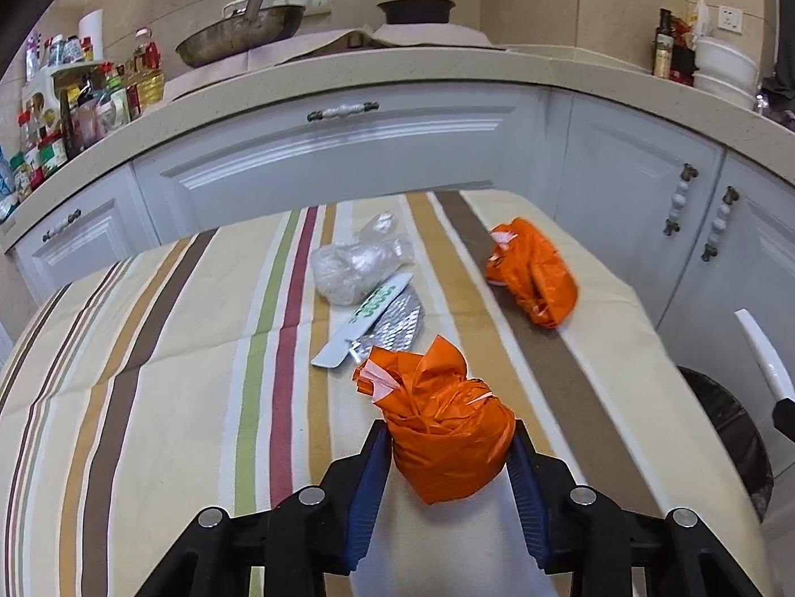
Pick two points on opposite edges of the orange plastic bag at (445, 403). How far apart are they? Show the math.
Actual size ≈ 3.4 cm
Endpoints: (393, 443), (478, 379)
Apparent size = √((478 - 393)² + (443 - 379)²) = 106 px
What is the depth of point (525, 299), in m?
0.208
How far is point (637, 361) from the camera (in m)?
0.192
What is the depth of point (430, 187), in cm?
64.0
